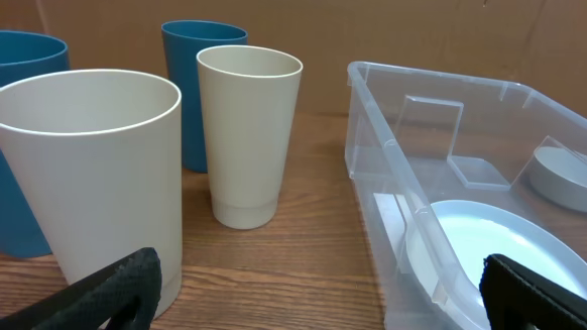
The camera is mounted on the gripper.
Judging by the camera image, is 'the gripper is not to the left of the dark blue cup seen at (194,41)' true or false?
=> True.
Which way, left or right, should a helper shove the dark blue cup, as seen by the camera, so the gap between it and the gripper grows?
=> Left.
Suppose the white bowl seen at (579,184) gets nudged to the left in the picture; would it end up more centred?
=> Yes.
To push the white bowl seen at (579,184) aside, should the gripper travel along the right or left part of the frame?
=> Right.
